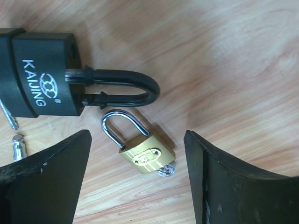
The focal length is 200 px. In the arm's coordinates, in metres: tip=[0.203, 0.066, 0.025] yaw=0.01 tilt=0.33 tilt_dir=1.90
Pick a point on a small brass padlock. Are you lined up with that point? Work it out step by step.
Small brass padlock: pixel (146, 154)
Going straight down, the gripper lands at: (136, 128)
Offset right in the image ≈ 0.009 m
Offset up in the image ≈ -0.022 m
Image right, in the arm's axes = (cos(yaw), sin(yaw)) = (cos(0.01), sin(0.01)) = (1.000, 0.010)
Image up, in the arm's axes = (-sin(yaw), cos(yaw)) = (-0.010, 1.000)
Move = offset right * image right + offset up * image up = 0.009 * (1.000, 0.010) + (-0.022) * (-0.010, 1.000) = (0.009, -0.022) m
Target = tip + move = (0.203, 0.066) + (0.009, -0.022) = (0.212, 0.044) m
Length of the move = sqrt(0.009^2 + (-0.022)^2) = 0.024 m
Lined up (within 0.02 m)? 0.024 >= 0.02, so no
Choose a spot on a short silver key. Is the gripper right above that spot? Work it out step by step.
Short silver key: pixel (165, 172)
Going straight down, the gripper lands at: (136, 128)
Offset right in the image ≈ 0.026 m
Offset up in the image ≈ -0.049 m
Image right, in the arm's axes = (cos(yaw), sin(yaw)) = (cos(0.01), sin(0.01)) = (1.000, 0.010)
Image up, in the arm's axes = (-sin(yaw), cos(yaw)) = (-0.010, 1.000)
Move = offset right * image right + offset up * image up = 0.026 * (1.000, 0.010) + (-0.049) * (-0.010, 1.000) = (0.026, -0.049) m
Target = tip + move = (0.203, 0.066) + (0.026, -0.049) = (0.229, 0.017) m
Length of the move = sqrt(0.026^2 + (-0.049)^2) = 0.055 m
Lined up (within 0.02 m)? 0.055 >= 0.02, so no
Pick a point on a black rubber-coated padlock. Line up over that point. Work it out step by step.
Black rubber-coated padlock: pixel (37, 79)
Going straight down, the gripper lands at: (136, 128)
Offset right in the image ≈ -0.054 m
Offset up in the image ≈ 0.049 m
Image right, in the arm's axes = (cos(yaw), sin(yaw)) = (cos(0.01), sin(0.01)) = (1.000, 0.010)
Image up, in the arm's axes = (-sin(yaw), cos(yaw)) = (-0.010, 1.000)
Move = offset right * image right + offset up * image up = -0.054 * (1.000, 0.010) + 0.049 * (-0.010, 1.000) = (-0.054, 0.048) m
Target = tip + move = (0.203, 0.066) + (-0.054, 0.048) = (0.149, 0.114) m
Length of the move = sqrt((-0.054)^2 + 0.048^2) = 0.072 m
Already lined up (within 0.02 m)? 0.072 >= 0.02, so no
